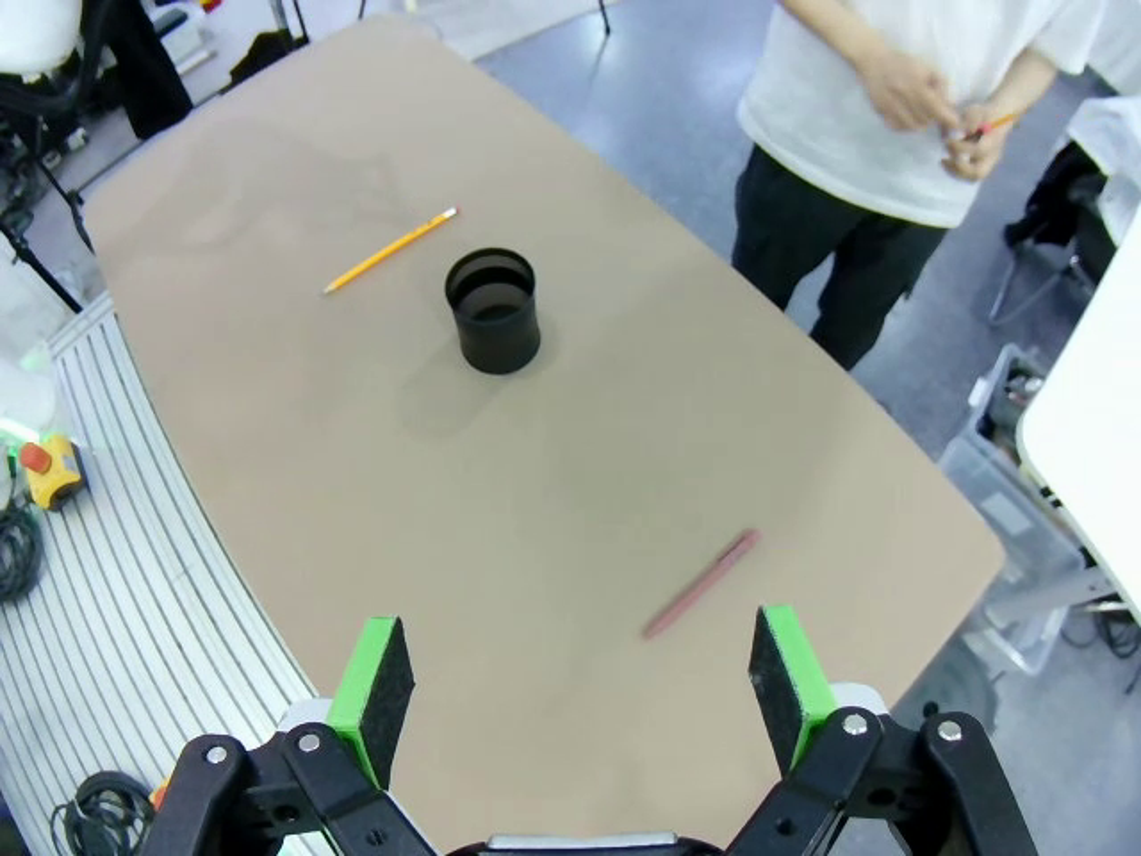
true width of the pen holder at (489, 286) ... 7.1 centimetres
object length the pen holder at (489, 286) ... 12.1 centimetres
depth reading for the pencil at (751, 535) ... 57.5 centimetres
